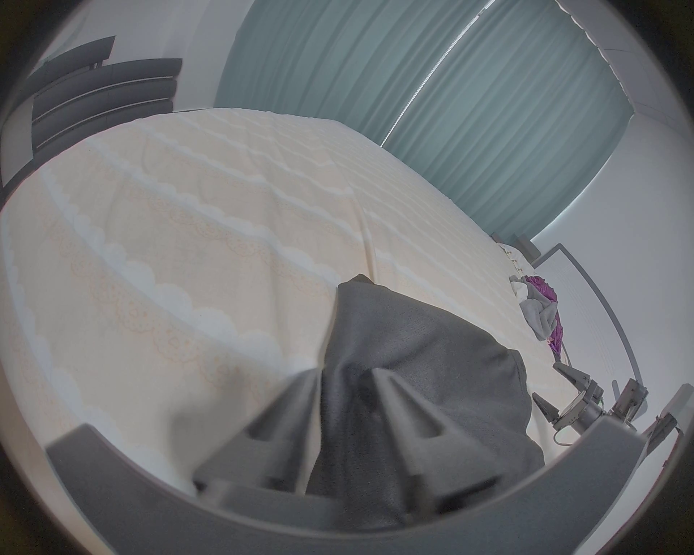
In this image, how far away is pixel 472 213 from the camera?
4.640 ft

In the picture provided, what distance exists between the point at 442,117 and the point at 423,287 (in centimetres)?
152.7

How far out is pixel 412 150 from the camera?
121.5 cm

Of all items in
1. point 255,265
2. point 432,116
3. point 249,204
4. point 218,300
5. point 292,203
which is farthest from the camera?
point 432,116

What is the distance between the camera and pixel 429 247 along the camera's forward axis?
12.21 inches

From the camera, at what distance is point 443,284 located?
254 mm

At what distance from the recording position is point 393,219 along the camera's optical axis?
0.964 ft

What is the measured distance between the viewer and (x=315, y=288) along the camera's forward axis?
0.132 meters

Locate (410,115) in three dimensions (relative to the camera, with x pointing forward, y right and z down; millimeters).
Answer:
(1046, 458, -1179)

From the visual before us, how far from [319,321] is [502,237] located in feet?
6.904

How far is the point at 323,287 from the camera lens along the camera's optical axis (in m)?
0.137

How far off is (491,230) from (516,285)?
4.207 feet

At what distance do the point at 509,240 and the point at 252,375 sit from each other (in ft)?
7.262

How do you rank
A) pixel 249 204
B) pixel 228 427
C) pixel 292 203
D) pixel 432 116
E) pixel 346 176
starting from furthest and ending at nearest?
pixel 432 116 → pixel 346 176 → pixel 292 203 → pixel 249 204 → pixel 228 427

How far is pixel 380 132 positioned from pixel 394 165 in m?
0.753

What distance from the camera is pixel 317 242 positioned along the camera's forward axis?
0.163 metres

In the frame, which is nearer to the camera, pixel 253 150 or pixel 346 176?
pixel 253 150

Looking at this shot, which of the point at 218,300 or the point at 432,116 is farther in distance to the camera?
the point at 432,116

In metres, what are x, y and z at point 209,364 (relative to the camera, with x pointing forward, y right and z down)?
(0.072, -0.065, 0.041)

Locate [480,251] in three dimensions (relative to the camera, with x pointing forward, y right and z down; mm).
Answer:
(574, 472, -94)

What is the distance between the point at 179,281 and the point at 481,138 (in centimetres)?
177.9

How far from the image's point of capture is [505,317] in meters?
0.336
